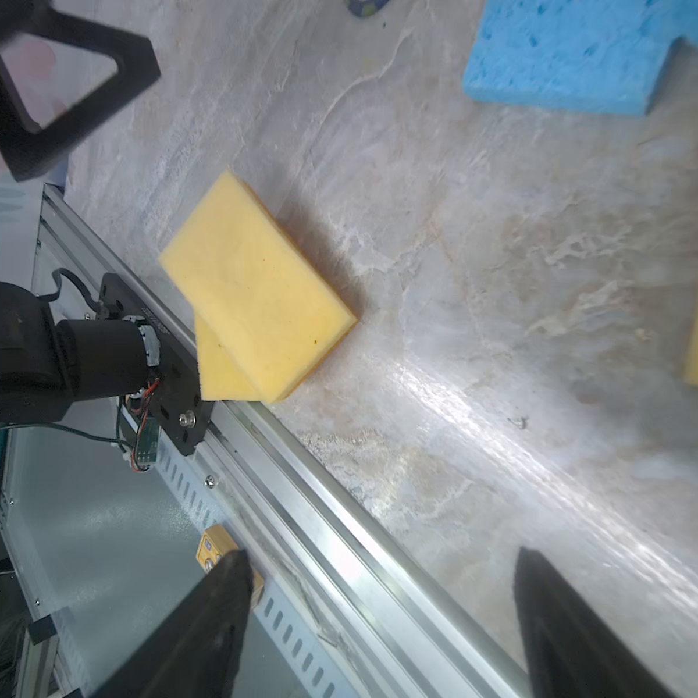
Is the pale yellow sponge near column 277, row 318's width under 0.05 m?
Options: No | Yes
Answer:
No
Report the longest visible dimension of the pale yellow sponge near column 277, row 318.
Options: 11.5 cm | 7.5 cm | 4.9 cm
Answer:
11.5 cm
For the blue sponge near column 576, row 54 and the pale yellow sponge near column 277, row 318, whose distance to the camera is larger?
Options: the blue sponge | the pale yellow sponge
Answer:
the pale yellow sponge
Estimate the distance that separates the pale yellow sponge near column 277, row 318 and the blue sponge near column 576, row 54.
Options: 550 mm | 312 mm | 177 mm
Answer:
177 mm
